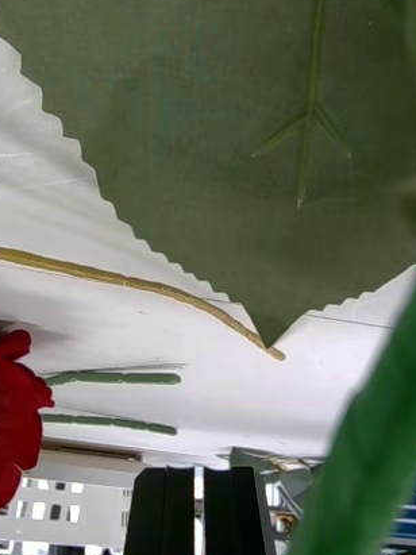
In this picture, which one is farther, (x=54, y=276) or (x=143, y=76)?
(x=54, y=276)

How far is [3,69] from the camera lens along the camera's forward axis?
84 mm

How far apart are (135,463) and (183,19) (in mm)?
646

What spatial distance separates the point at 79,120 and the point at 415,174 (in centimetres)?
5.4

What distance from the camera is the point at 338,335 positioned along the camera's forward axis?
0.658 ft

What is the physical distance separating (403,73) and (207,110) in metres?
0.028

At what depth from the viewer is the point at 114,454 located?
0.670 metres

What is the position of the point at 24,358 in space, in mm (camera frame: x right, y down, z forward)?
(-93, 41, 271)

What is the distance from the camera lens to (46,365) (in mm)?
282

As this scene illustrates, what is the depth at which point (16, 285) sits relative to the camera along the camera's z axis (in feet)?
0.582

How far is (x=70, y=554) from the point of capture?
1.148 metres

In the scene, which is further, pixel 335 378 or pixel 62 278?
pixel 335 378

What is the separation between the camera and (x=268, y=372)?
10.14 inches

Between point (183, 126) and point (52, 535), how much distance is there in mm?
858

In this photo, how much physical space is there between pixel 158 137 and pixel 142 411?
329 millimetres

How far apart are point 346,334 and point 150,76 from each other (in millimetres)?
146

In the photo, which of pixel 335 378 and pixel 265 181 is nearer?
pixel 265 181

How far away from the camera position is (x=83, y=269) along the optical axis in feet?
0.411

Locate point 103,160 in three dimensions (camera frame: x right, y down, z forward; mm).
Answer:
(-18, -20, 89)

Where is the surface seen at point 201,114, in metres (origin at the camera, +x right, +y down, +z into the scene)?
(-0.001, -0.025, 0.079)

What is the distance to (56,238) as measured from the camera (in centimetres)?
14.3

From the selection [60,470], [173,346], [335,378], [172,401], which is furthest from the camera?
[60,470]

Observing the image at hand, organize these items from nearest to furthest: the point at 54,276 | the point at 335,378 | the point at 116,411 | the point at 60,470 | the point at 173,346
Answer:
the point at 54,276 → the point at 173,346 → the point at 335,378 → the point at 116,411 → the point at 60,470
